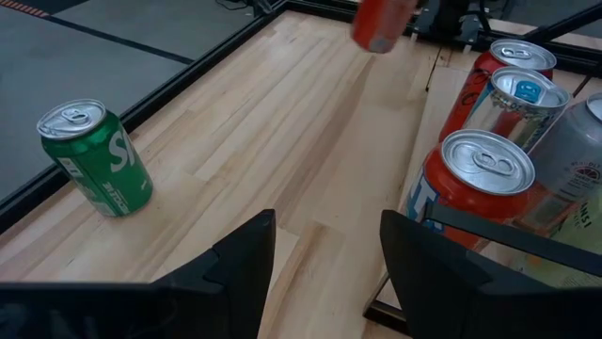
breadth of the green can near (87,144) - 65 mm
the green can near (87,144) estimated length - 127 mm
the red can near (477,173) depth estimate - 181 mm
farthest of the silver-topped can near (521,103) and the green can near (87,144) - the green can
